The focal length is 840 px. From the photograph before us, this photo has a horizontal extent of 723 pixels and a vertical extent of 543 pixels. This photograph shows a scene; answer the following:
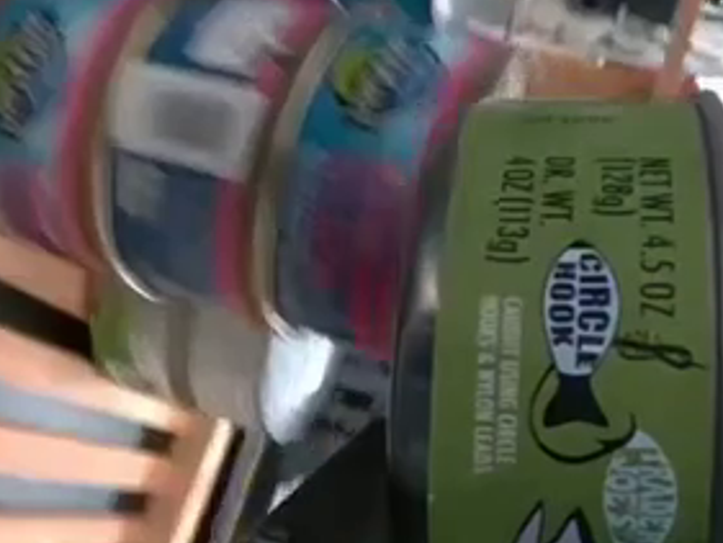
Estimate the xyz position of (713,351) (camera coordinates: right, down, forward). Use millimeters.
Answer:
(34, 8, 77)

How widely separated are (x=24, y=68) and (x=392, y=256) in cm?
9.7

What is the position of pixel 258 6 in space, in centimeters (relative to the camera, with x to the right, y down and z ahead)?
(-2.4, -6.3, 20.6)

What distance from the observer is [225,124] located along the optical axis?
188 millimetres

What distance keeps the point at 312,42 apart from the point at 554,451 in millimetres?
138

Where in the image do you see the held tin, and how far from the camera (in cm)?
(575, 407), 7.9 cm

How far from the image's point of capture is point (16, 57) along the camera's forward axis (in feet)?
0.672

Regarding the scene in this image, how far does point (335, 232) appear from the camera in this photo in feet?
0.600

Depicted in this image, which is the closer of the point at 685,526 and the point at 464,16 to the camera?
the point at 685,526

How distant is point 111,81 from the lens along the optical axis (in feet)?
0.646

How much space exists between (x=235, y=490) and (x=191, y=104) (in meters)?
0.289

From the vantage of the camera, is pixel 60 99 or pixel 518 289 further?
pixel 60 99

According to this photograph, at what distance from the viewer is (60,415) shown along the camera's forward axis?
29.4cm

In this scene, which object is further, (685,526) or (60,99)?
(60,99)

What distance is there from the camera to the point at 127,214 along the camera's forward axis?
201 millimetres

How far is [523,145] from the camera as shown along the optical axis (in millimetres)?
92

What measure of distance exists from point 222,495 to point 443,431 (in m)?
0.370

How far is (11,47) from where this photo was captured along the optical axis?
0.206 m
